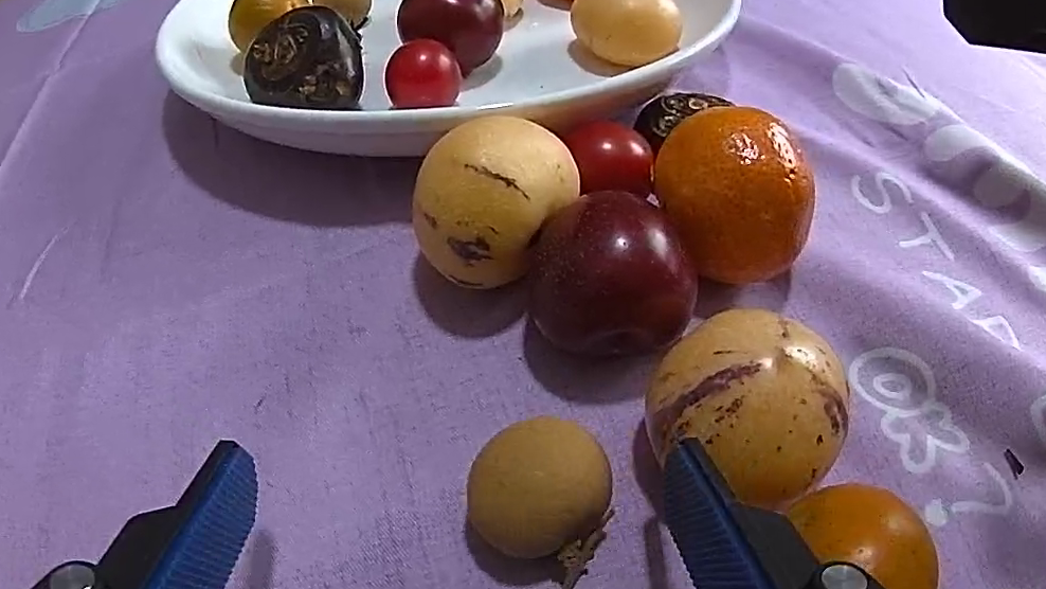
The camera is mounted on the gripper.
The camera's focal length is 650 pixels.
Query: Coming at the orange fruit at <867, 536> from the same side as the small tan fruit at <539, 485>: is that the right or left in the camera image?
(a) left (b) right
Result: a
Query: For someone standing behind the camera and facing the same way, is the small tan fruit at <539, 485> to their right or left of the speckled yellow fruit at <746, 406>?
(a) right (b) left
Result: b
